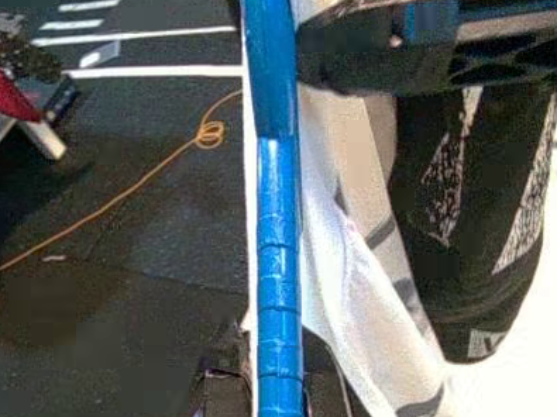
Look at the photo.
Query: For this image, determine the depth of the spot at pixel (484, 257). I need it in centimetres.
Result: 38.0
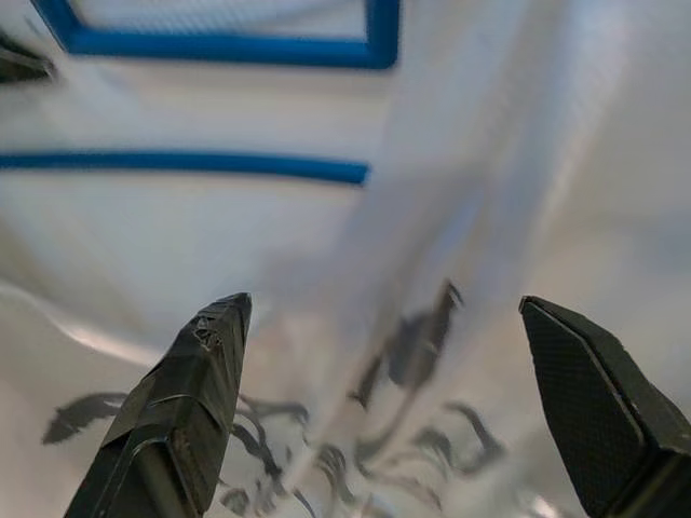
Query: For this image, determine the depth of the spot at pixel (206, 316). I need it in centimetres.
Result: 9.7
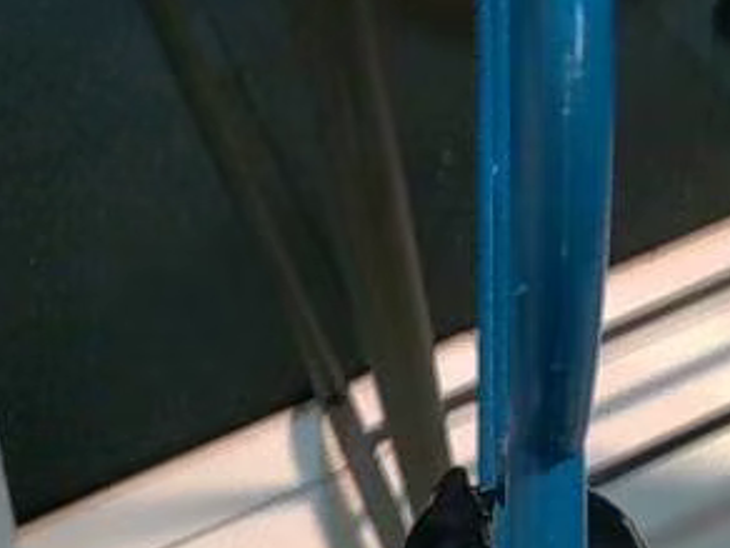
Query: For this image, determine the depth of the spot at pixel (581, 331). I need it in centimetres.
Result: 7.1
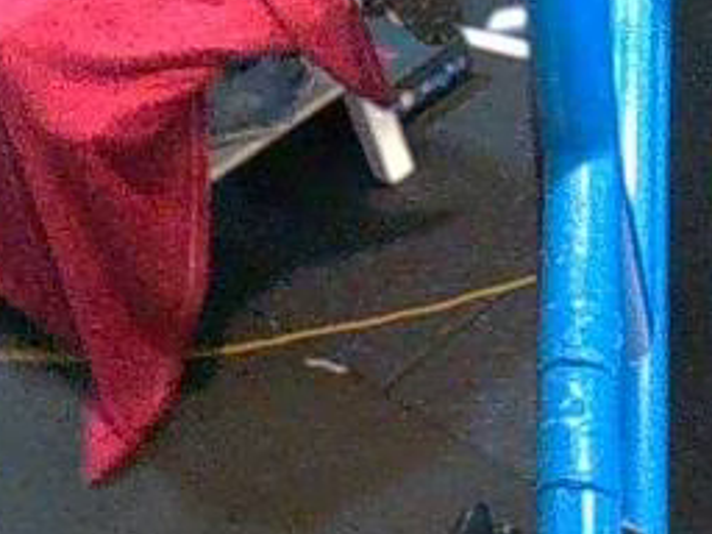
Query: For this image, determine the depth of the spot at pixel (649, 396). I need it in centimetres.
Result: 11.0
